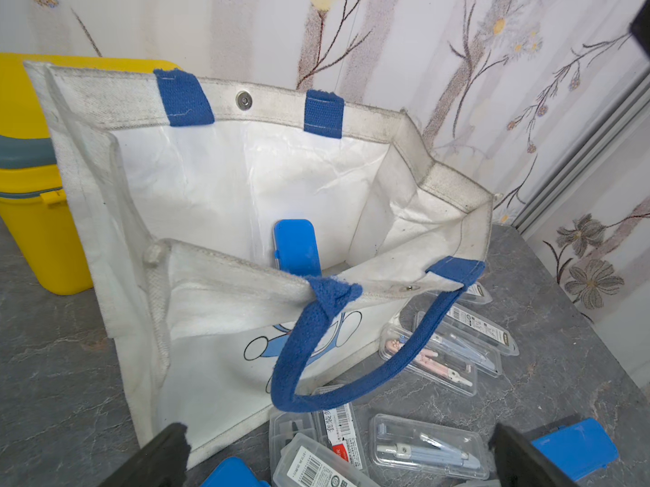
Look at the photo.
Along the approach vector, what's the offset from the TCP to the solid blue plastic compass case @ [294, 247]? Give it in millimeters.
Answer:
246 mm.
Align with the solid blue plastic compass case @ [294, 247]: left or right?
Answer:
Left.
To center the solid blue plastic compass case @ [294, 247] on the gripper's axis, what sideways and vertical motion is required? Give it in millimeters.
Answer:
Left: 50 mm, then down: 45 mm.
